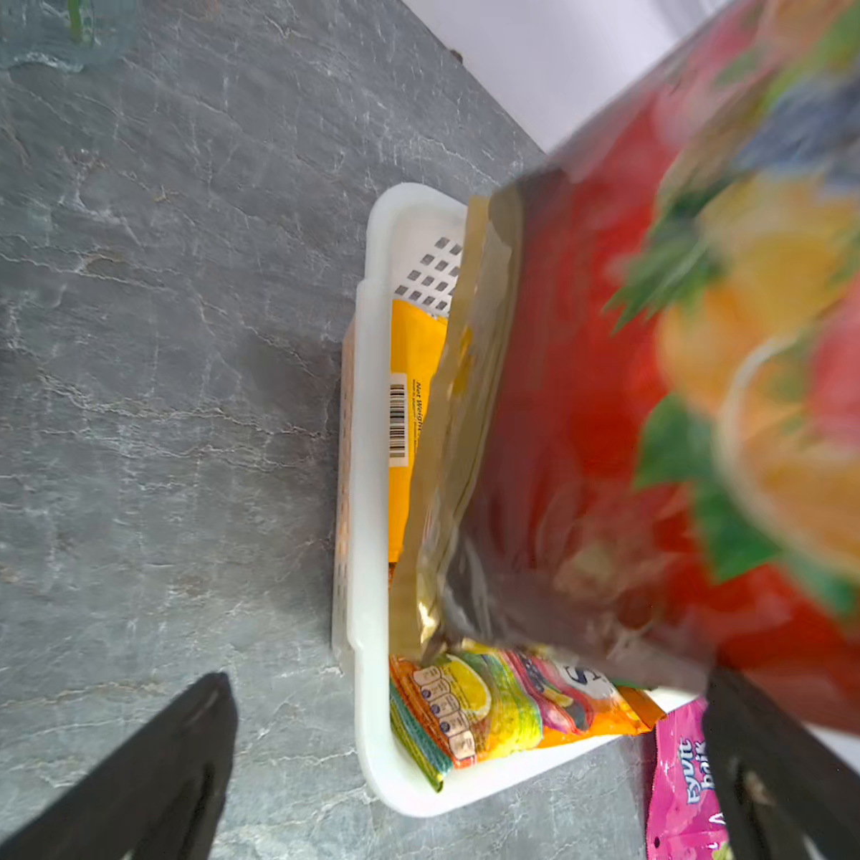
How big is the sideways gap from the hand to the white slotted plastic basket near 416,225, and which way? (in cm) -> left 2.4 centimeters
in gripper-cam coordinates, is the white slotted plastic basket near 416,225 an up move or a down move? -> up
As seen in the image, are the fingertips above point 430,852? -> yes
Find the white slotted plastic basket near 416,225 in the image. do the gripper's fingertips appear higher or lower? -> lower
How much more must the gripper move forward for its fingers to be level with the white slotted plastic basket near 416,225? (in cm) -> roughly 20.7 centimeters
